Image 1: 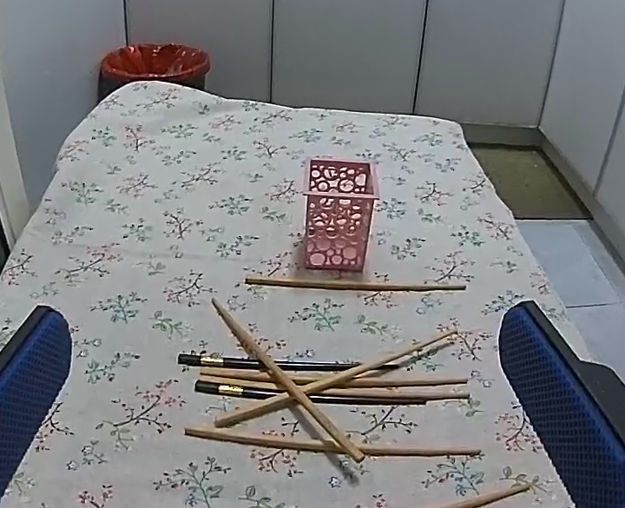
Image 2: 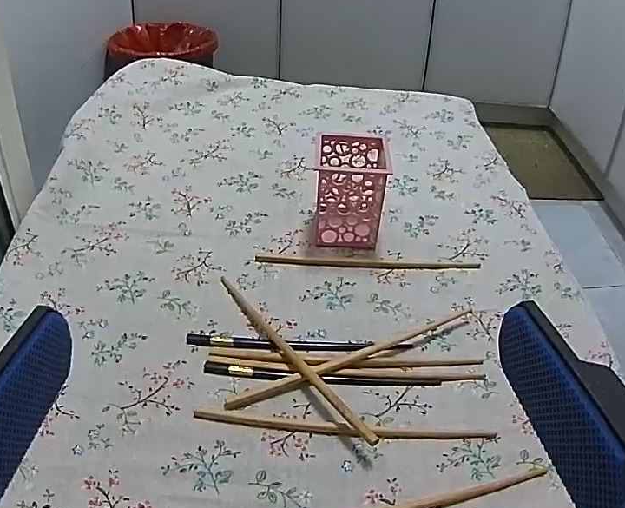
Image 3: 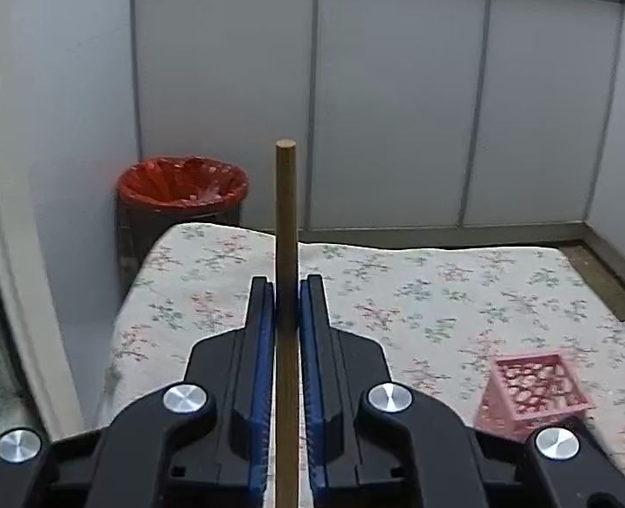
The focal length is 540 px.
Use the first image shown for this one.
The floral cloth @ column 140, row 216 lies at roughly 633 mm from the camera.
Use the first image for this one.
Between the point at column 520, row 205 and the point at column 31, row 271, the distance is 1129 mm.
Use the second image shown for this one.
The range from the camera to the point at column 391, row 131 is 769 mm.
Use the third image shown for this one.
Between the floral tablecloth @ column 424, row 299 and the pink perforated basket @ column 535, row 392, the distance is 237 mm.
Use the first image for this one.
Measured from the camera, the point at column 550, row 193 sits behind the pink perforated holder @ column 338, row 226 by 791 mm.
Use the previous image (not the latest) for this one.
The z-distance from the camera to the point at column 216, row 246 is 561 mm.
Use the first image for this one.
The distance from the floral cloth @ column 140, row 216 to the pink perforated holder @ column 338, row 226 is 251 mm.
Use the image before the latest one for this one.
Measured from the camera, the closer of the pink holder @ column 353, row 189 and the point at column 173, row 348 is the point at column 173, row 348.
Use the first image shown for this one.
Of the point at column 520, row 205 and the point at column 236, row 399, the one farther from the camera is the point at column 520, row 205.
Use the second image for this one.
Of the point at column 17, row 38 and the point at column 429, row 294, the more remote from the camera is the point at column 17, row 38.
